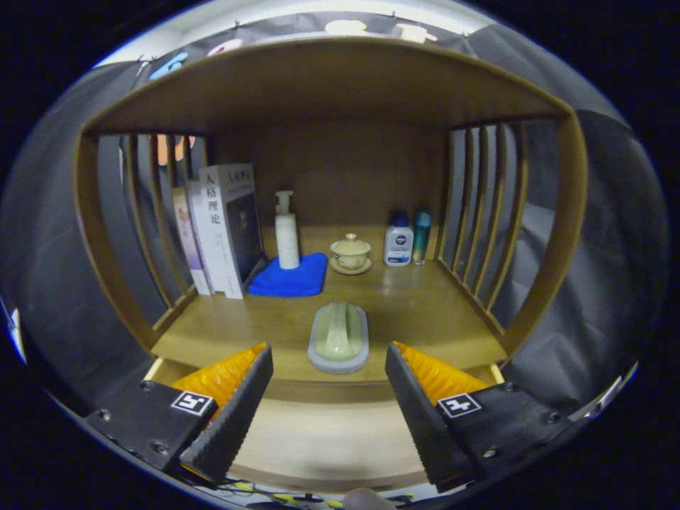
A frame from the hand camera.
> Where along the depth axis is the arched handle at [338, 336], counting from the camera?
0.252 m
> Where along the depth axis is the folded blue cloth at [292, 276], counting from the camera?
0.464 m
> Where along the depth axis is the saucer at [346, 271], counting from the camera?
0.491 m
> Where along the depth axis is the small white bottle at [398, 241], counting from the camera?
0.504 m
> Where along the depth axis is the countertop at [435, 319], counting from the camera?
0.345 m
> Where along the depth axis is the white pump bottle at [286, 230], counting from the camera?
0.478 m
